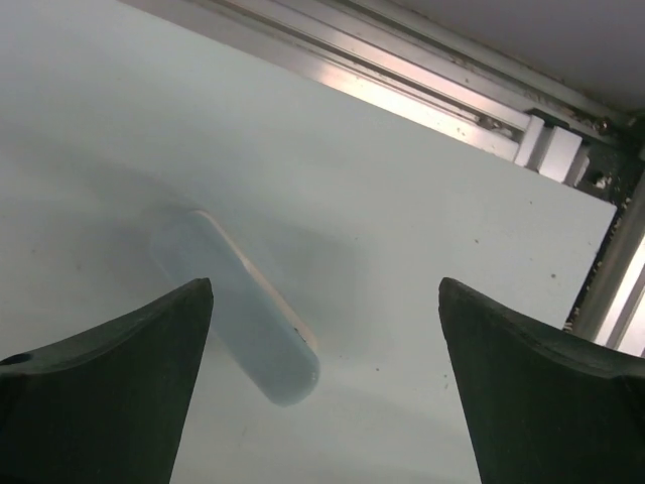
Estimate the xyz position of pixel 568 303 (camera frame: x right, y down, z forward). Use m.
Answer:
(0.157, 0.038, 0.254)

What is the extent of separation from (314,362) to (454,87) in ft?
0.614

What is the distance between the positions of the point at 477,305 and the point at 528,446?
0.039 meters

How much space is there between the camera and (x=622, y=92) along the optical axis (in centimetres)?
25.0

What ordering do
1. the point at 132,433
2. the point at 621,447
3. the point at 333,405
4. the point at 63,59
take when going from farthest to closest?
1. the point at 333,405
2. the point at 63,59
3. the point at 132,433
4. the point at 621,447

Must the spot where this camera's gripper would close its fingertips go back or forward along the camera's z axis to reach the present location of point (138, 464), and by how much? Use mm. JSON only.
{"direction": "back", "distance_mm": 56}

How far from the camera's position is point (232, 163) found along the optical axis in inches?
8.20

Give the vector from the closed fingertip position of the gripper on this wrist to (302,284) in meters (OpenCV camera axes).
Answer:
(-0.013, 0.006, 0.075)

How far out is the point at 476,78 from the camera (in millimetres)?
245

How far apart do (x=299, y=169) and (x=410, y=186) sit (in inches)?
2.50

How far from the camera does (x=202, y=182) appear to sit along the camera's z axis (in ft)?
0.681

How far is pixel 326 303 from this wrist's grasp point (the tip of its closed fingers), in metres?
0.081

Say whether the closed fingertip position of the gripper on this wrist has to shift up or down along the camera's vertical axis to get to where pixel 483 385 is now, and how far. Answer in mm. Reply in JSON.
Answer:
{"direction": "down", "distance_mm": 22}

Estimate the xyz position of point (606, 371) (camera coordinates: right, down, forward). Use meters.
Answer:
(0.047, 0.021, 0.065)

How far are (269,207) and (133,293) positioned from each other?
87 millimetres

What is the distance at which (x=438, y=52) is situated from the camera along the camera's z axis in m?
0.240

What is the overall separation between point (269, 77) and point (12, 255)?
16.1 centimetres

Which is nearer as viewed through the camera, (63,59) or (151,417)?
(151,417)

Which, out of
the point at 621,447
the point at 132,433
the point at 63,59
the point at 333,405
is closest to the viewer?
the point at 621,447

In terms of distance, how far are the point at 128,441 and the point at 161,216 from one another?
0.139 meters

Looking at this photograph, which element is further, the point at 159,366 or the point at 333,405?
the point at 333,405

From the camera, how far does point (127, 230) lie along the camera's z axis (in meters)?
0.206

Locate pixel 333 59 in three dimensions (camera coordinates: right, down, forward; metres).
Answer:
(0.003, -0.105, 0.223)

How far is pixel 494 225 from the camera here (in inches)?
9.27

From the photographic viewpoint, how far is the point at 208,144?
8.06 inches

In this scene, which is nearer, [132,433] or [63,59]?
[132,433]

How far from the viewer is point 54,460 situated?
6.8cm
